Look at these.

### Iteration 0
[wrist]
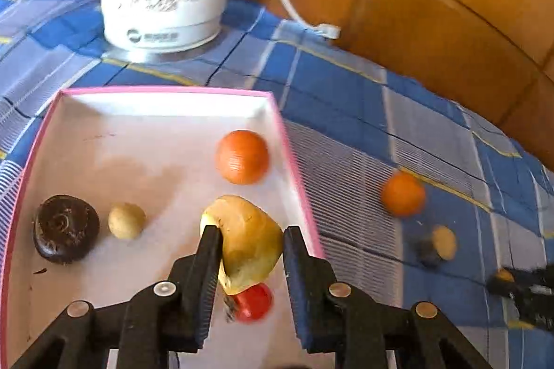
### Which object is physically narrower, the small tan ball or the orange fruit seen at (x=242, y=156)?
The small tan ball

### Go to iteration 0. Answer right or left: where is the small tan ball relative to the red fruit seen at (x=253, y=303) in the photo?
Left


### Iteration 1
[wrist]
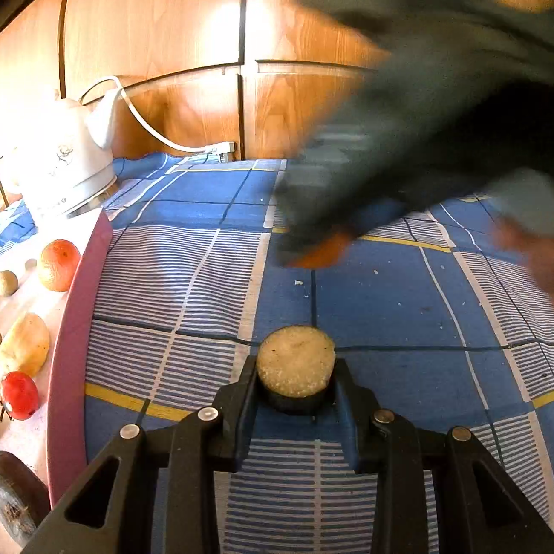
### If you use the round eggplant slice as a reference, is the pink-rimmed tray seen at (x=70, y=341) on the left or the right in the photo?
Left

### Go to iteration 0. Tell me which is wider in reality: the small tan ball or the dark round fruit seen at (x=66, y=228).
The dark round fruit

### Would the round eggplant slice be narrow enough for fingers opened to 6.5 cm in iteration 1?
Yes

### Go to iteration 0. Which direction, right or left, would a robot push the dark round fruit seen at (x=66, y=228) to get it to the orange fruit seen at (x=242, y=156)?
Right

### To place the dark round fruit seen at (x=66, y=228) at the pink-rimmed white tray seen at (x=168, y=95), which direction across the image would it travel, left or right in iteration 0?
Right

